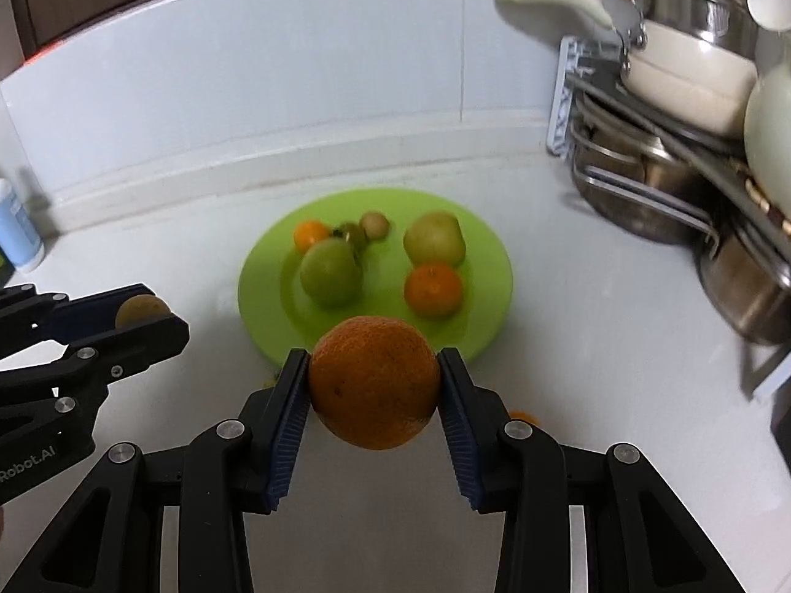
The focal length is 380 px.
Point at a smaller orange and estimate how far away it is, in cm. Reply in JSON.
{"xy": [434, 289], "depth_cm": 26.3}
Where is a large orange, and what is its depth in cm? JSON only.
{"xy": [373, 377], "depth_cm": 9.6}
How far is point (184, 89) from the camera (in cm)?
36.0
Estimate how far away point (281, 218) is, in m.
0.358
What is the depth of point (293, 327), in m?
0.275
